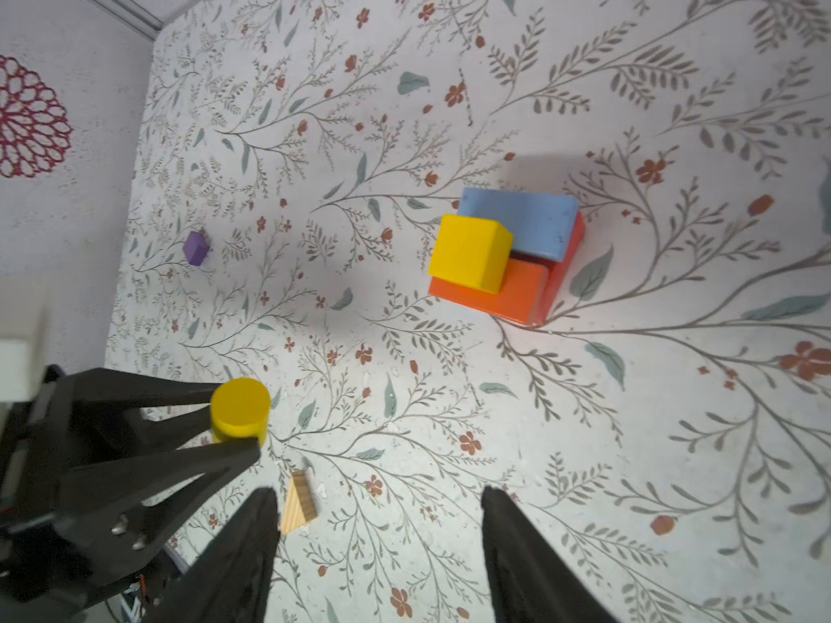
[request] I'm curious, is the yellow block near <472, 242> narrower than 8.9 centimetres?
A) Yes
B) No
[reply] A
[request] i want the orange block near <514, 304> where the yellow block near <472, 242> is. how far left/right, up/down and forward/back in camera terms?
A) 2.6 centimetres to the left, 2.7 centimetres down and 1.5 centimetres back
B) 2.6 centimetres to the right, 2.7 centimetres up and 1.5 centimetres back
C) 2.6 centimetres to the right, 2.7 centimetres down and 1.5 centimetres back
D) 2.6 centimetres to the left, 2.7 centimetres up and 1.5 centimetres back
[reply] D
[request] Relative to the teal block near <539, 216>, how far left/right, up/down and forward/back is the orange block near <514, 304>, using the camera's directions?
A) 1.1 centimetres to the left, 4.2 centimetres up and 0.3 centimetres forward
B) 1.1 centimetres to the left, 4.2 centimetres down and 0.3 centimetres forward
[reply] B
